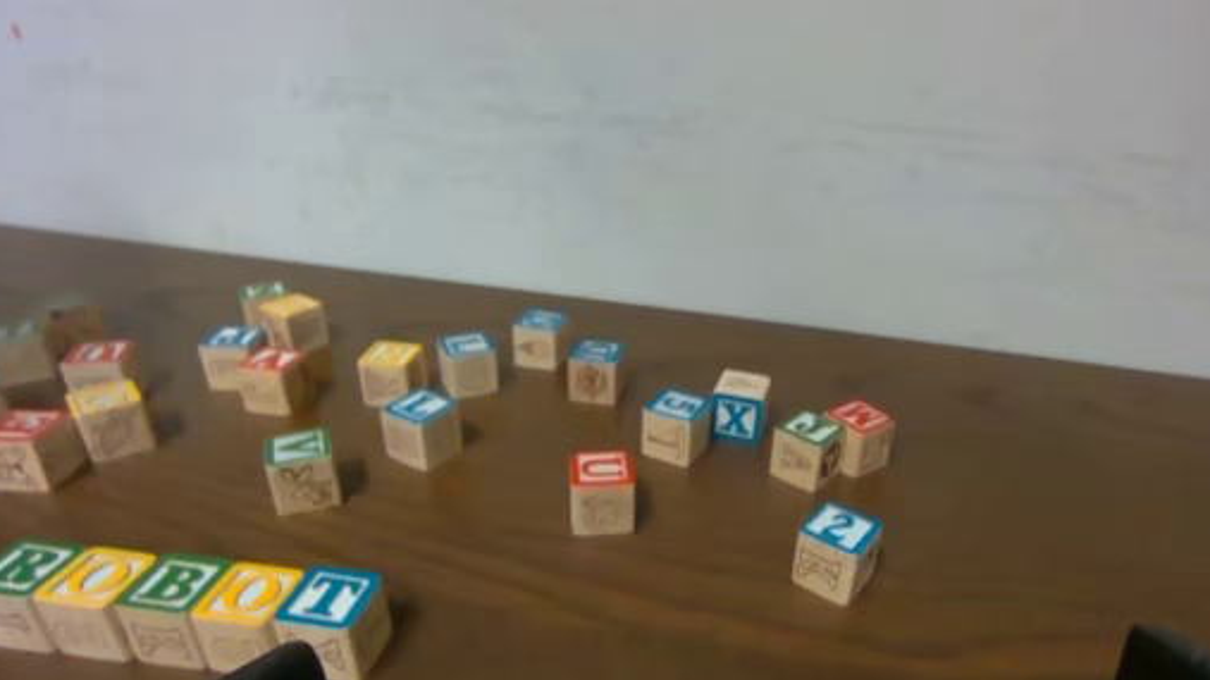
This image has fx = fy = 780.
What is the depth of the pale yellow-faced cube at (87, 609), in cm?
29.1
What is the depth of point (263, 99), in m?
0.608
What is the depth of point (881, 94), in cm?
52.9
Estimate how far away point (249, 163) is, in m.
0.637
